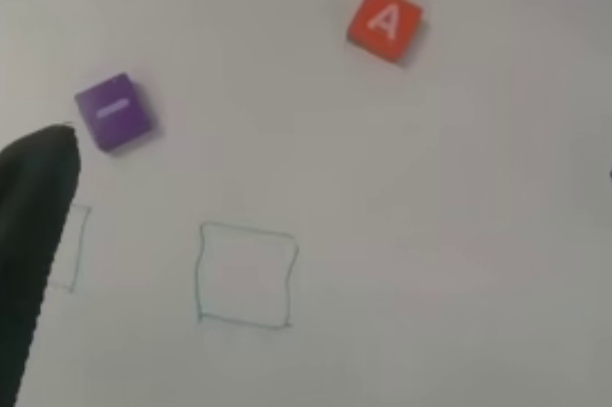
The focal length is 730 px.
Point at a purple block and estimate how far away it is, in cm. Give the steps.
Location: (111, 111)
Edges: (100, 83), (127, 142)
Apparent span = sqrt((127 - 100)**2 + (142 - 83)**2) = 65 px
Physical span ~ 3.3 cm
Distance = focal length * physical span / apparent span = 730 * 3.3 / 65 = 37.1 cm
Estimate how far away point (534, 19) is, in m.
0.396
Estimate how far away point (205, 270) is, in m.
0.375
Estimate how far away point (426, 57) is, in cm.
39.3
